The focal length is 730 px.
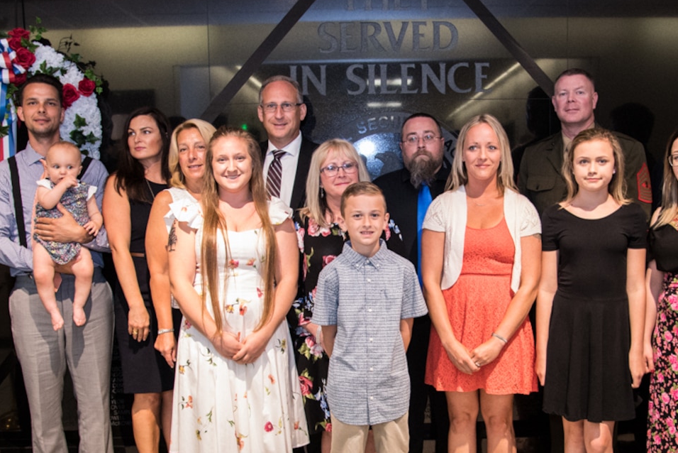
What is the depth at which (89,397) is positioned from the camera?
3447 mm

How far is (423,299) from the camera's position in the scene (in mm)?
2975

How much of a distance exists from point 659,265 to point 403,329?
1.08 m

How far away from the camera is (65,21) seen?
4184 mm

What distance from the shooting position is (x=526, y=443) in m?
3.69

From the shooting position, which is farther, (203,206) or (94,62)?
(94,62)

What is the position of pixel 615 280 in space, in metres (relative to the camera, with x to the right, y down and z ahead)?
(1.12, 0.22, 2.91)

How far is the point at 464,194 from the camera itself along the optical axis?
3.16 meters

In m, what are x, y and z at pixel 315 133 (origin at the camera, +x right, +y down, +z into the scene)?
(-0.12, -0.50, 4.08)

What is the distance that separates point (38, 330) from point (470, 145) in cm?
211

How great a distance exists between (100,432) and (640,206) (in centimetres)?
264

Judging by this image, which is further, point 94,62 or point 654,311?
point 94,62

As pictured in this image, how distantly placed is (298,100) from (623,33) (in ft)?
6.04

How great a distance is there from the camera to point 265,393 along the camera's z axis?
296cm

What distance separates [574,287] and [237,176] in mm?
1443

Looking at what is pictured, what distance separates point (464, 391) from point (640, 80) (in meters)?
2.09

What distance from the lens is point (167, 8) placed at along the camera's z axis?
4162mm

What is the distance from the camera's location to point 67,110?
12.6ft

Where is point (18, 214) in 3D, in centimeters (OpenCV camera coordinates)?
(-147, -5, 347)

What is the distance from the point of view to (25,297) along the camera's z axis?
3.41 meters

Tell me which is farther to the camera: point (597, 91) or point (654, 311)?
point (597, 91)
